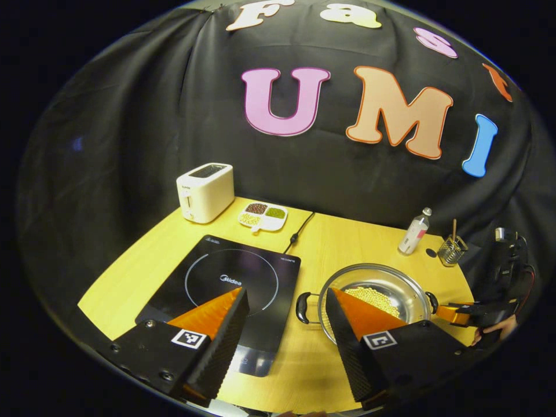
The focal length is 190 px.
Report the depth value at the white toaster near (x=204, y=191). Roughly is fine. Depth: 52 cm.
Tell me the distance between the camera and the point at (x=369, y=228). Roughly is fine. 62 cm or so.
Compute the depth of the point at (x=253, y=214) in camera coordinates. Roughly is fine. About 63 cm.
